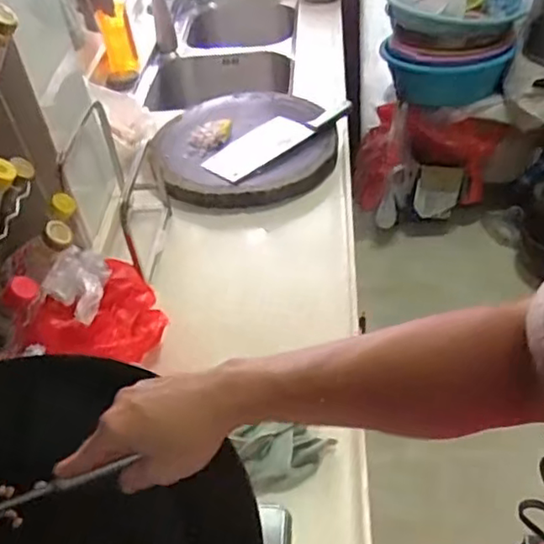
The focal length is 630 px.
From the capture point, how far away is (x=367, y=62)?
2.219m

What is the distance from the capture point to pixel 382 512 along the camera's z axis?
168.2 centimetres

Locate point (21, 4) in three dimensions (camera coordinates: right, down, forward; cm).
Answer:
(-74.6, -79.6, 188.9)

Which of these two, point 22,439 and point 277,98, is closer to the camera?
point 22,439

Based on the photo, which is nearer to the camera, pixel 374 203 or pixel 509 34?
pixel 509 34

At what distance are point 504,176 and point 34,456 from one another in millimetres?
1828

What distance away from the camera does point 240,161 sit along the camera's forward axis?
1168mm

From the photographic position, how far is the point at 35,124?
839mm

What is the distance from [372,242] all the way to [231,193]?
1152mm

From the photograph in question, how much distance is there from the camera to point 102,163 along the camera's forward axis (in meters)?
1.098

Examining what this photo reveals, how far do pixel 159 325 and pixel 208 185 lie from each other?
0.362m

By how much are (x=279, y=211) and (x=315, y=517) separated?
1.929 ft

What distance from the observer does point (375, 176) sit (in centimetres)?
200.5

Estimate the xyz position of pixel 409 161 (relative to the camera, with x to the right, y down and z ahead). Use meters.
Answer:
(0.437, -0.352, 1.994)

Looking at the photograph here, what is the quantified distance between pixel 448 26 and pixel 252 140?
34.15 inches

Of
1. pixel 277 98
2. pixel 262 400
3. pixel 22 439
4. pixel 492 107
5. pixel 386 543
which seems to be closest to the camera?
pixel 262 400

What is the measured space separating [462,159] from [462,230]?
0.288m

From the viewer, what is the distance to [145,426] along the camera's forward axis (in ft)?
1.460

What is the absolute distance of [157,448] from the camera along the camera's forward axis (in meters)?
0.444

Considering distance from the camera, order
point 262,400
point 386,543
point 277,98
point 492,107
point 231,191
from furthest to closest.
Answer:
1. point 492,107
2. point 386,543
3. point 277,98
4. point 231,191
5. point 262,400

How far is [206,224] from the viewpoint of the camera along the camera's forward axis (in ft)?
3.749

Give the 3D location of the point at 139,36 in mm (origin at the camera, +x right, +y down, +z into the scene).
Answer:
(-422, -748, 2012)

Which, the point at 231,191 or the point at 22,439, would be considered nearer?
the point at 22,439
